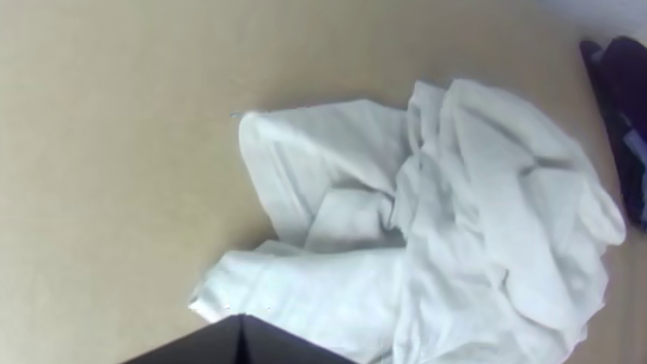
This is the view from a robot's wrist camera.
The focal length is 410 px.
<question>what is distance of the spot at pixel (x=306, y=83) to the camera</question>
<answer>26.1 cm</answer>
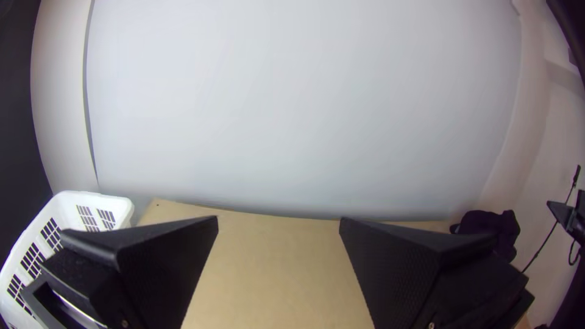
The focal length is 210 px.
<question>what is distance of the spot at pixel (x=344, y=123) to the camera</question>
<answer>56.0 cm</answer>
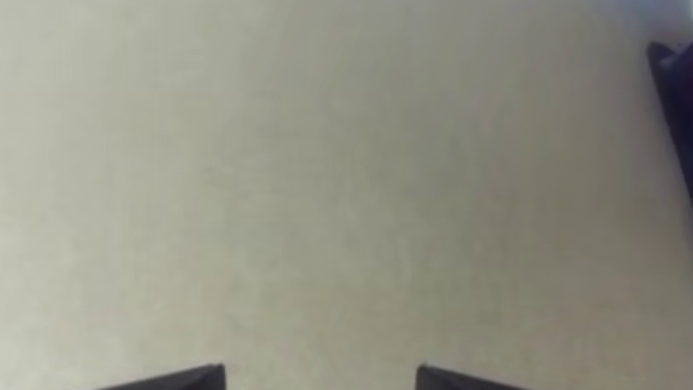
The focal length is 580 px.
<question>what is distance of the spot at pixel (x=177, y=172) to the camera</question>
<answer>26.6 cm</answer>
